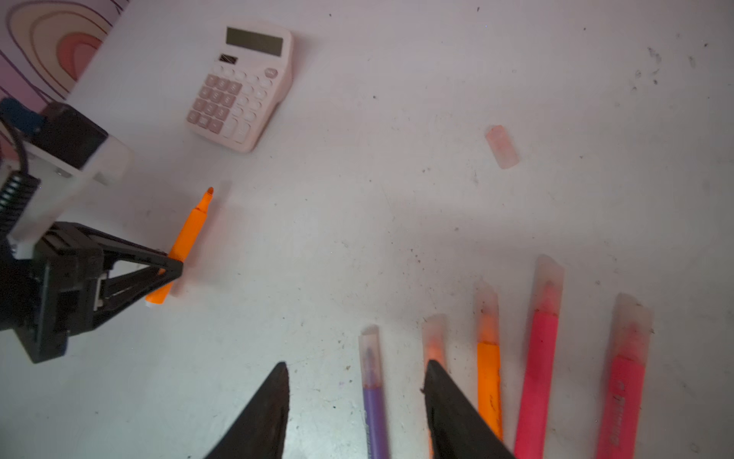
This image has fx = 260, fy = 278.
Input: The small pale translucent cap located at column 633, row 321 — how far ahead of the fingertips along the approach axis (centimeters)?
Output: 6.6 centimeters
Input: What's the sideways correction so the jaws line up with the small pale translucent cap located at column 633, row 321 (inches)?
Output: 7.6 inches to the right
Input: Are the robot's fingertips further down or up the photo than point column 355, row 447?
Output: Up
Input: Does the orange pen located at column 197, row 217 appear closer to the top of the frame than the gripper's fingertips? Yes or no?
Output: Yes
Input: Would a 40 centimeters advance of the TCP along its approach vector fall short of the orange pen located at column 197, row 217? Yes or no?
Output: No
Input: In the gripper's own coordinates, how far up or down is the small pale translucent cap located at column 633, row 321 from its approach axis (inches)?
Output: 1.7 inches down
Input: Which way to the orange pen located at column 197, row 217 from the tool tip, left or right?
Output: Left
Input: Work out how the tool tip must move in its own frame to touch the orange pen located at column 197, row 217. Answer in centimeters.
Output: 15.6 centimeters to the left / 2.2 centimeters down / 18.1 centimeters forward
